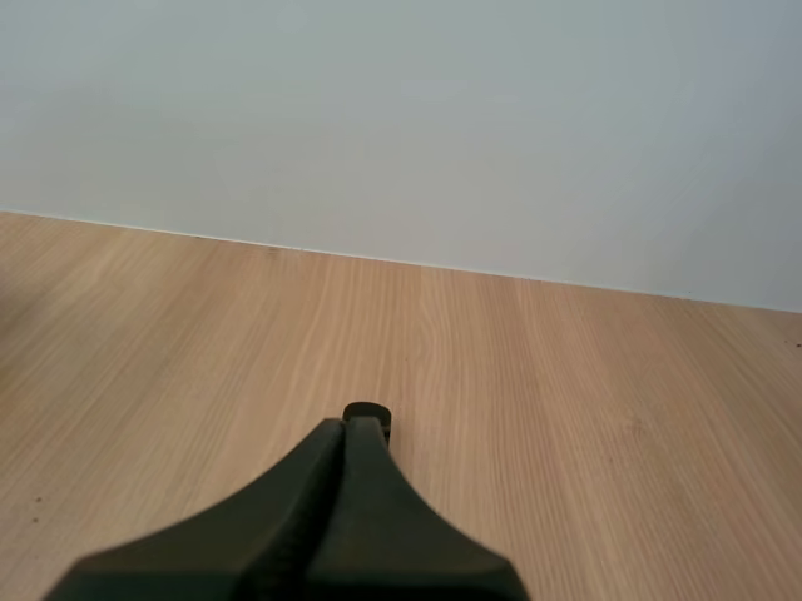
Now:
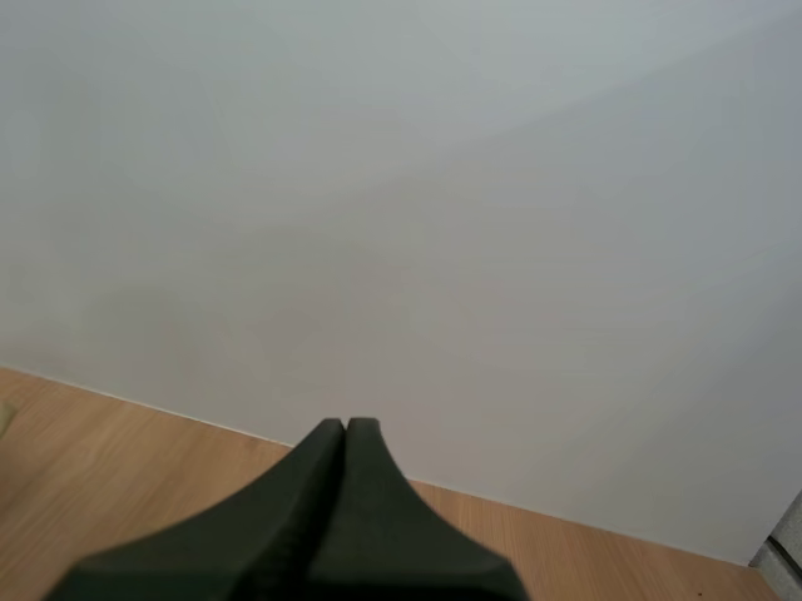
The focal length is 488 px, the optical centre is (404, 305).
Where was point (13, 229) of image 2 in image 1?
out of view
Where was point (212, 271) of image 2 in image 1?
[176, 31]
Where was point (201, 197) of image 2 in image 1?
out of view
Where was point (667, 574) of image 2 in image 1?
[759, 332]
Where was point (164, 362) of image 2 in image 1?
[153, 171]
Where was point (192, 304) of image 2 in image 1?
[165, 86]
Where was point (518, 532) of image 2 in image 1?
[587, 308]
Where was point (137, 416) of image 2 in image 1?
[139, 240]
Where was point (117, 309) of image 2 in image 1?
[79, 111]
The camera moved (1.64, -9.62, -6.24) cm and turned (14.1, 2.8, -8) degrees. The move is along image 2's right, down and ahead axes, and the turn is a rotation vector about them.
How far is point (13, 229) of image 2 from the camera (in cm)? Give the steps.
In image 1: out of view, so can't triangulate
Estimated depth ≈ 43.2 cm
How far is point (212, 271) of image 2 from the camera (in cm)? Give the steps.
In image 1: (176, 31)
Lens distortion: small
Corrected for the turn = (176, 31) rotated by (-14.1, -2.8, 8) degrees = (201, 141)
Disparity in y = 141 - 271 = -130 px
Pixels from centre = 141 - 305 = -164 px
Depth = (focal length · move down - pixels from centre · move ahead) / disparity = (488 · (-9.62) - (-164) · (-6.24)) / (-130) = (-4694.56 - 1023.36) / (-130) = -5717.92 / (-130) = 44.0 cm
